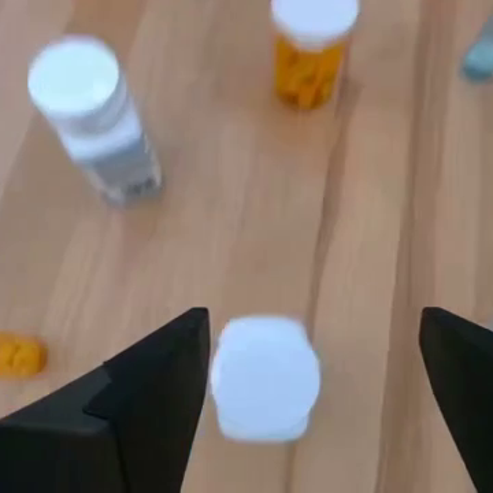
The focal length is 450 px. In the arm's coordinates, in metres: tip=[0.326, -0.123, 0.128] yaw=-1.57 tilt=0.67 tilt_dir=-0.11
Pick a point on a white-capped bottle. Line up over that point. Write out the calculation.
White-capped bottle: at (264, 380)
Spot straight below the gripper: (287, 350)
Error right in the picture: about -0.008 m
Error up in the picture: about -0.010 m
Picture right, in the arm's axes = (cos(yaw), sin(yaw)) = (cos(-1.57), sin(-1.57)) = (0.001, -1.000)
Picture up, in the arm's axes = (-sin(yaw), cos(yaw)) = (1.000, 0.001)
Move = error right * picture right + error up * picture up = -0.008 * (0.001, -1.000) + (-0.010) * (1.000, 0.001) = (-0.010, 0.008) m
New position = tip + move = (0.326, -0.123) + (-0.010, 0.008) = (0.316, -0.115) m
Length of the move = sqrt((-0.010)^2 + 0.008^2) = 0.013 m
Lined up before the move (within 0.02 m)? 0.013 < 0.02, so yes
